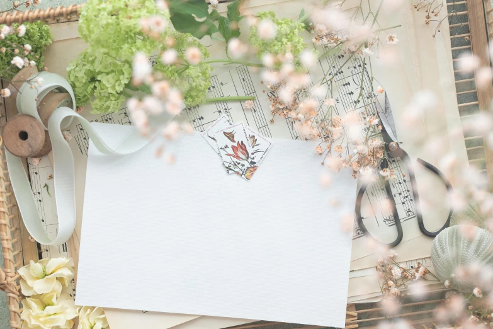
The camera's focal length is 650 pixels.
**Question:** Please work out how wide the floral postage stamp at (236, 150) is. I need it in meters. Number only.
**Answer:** 0.023

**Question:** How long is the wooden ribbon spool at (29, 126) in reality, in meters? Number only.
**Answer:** 0.059

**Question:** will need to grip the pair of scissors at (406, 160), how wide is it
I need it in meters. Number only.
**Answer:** 0.056

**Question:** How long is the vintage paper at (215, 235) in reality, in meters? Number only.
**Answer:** 0.190

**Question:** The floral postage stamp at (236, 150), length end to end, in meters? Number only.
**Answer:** 0.040

